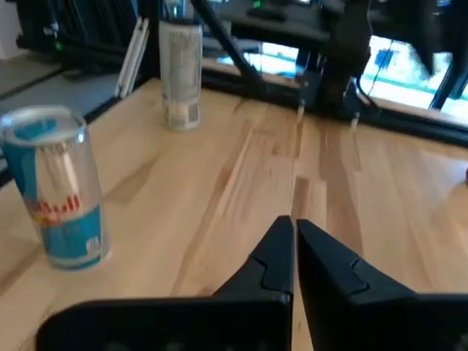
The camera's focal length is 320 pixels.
<question>Which side of the Red Bull can near 54,184 is the silver can near 180,73 not on, left or right?</question>
<answer>left</answer>
<question>Advising a photographer using on-camera flash on two matching objects: which risks being underexposed, the Red Bull can near 54,184 or the silver can near 180,73?</question>
<answer>the silver can</answer>
<question>From the viewpoint of someone facing the lens, which side is the Red Bull can near 54,184 on when compared to the silver can near 180,73, right or left?</question>
<answer>right</answer>
<question>To stretch a string straight from the camera to one object, which needs the longer string, the Red Bull can near 54,184 or the silver can near 180,73?</question>
<answer>the silver can</answer>
